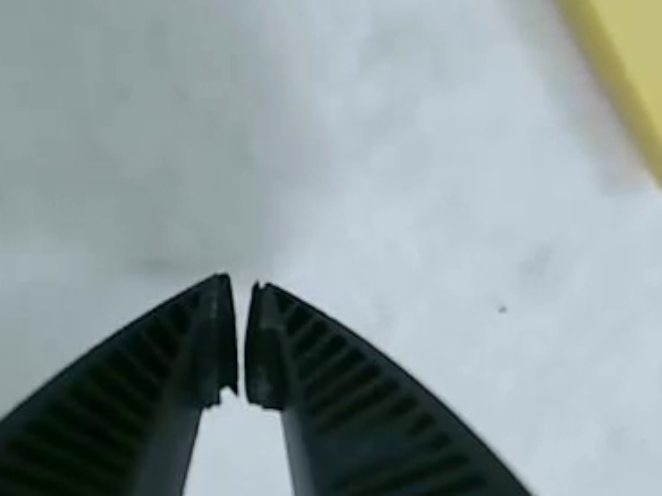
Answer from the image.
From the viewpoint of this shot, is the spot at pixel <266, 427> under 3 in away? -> No.
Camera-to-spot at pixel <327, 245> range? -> 5 in.
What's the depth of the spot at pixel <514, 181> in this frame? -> 5 in.
